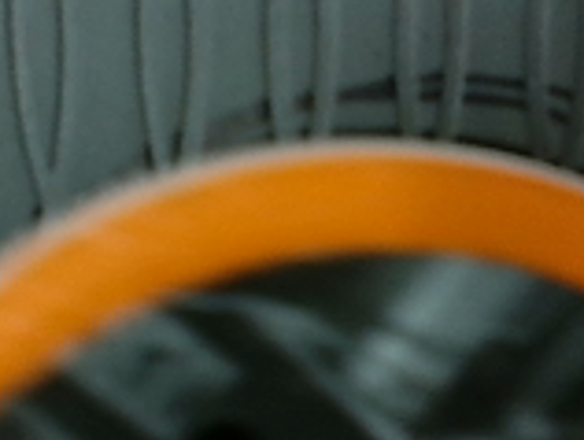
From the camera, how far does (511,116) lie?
0.287 ft

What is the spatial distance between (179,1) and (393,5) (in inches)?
0.65

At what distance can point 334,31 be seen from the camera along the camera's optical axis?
0.086m

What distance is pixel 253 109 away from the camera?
8.8 cm

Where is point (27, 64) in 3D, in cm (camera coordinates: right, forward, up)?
(-2.1, 8.7, 1.2)

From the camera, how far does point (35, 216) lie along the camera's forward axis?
0.090m

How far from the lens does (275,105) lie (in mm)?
88

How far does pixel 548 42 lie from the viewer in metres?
0.086

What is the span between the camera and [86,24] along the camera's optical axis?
8.6cm

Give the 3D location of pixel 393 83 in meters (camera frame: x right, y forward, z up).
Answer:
(0.008, 0.087, 0.011)

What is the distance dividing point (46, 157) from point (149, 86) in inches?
0.39

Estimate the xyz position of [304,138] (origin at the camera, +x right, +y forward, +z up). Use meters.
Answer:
(0.001, 0.088, 0.006)

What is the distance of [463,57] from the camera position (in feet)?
0.285

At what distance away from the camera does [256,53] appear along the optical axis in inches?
3.42

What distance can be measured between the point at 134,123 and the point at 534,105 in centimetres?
3.1
